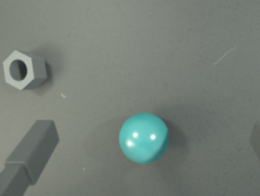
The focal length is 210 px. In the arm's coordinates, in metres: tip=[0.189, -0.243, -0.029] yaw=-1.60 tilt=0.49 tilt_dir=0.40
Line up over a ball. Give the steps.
Ball: at (144, 138)
Spot straight below the gripper: (171, 111)
Gap right in the picture ≈ -0.013 m
Gap up in the picture ≈ -0.014 m
Picture right, in the arm's axes = (cos(yaw), sin(yaw)) = (cos(-1.60), sin(-1.60)) = (-0.029, -1.000)
Picture up, in the arm's axes = (-sin(yaw), cos(yaw)) = (1.000, -0.029)
Move = gap right × picture right + gap up × picture up = -0.013 × (-0.029, -1.000) + (-0.014) × (1.000, -0.029) = (-0.014, 0.013) m
Goal = tip + move = (0.189, -0.243) + (-0.014, 0.013) = (0.175, -0.230) m
Length of the move = √((-0.014)² + 0.013²) = 0.019 m
Lined up before the move (within 0.02 m)? 0.019 < 0.02, so yes
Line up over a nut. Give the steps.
Nut: at (18, 70)
Spot straight below the gripper: (171, 111)
Gap right in the picture ≈ -0.150 m
Gap up in the picture ≈ 0.035 m
Picture right, in the arm's axes = (cos(yaw), sin(yaw)) = (cos(-1.60), sin(-1.60)) = (-0.029, -1.000)
Picture up, in the arm's axes = (-sin(yaw), cos(yaw)) = (1.000, -0.029)
Move = gap right × picture right + gap up × picture up = -0.150 × (-0.029, -1.000) + 0.035 × (1.000, -0.029) = (0.039, 0.149) m
Goal = tip + move = (0.189, -0.243) + (0.039, 0.149) = (0.228, -0.094) m
Length of the move = √(0.039² + 0.149²) = 0.154 m
Lined up before the move (within 0.02 m)? 0.154 ≥ 0.02, so no
